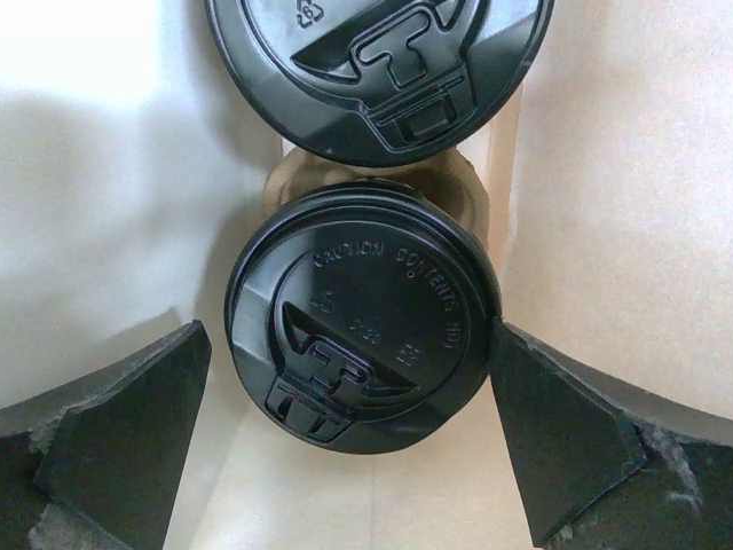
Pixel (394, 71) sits 0.122 meters from the camera.
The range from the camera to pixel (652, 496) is 0.069 meters.
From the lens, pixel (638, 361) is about 0.184 meters away.
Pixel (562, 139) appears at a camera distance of 0.168 meters.
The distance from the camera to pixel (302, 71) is 0.122 meters.
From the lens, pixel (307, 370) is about 0.147 meters away.
